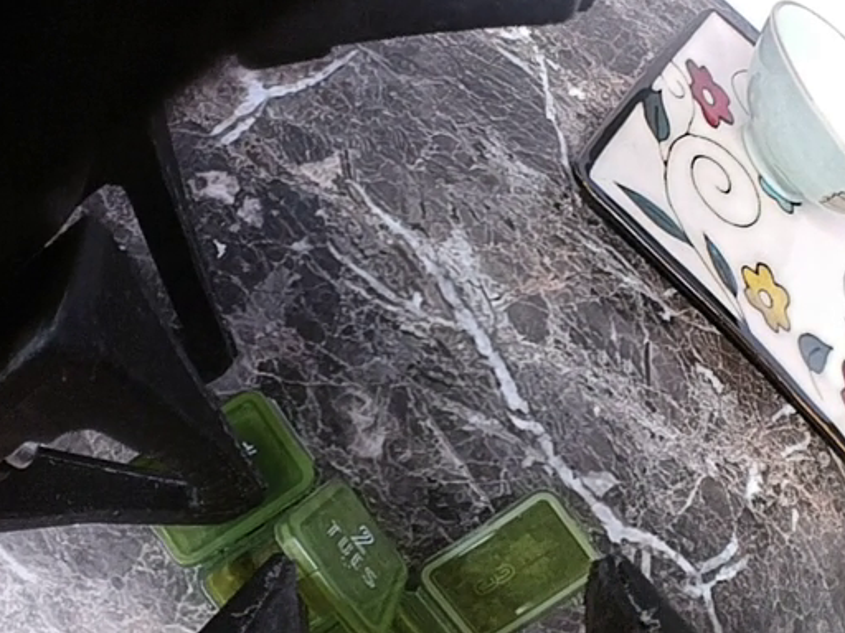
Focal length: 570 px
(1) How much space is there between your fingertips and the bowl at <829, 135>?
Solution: Approx. 21.0 cm.
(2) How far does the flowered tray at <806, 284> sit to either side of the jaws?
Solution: Right: 17.1 cm.
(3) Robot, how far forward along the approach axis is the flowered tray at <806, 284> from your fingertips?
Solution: Approx. 15.3 cm.
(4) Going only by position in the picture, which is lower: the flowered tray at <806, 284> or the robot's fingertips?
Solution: The robot's fingertips.
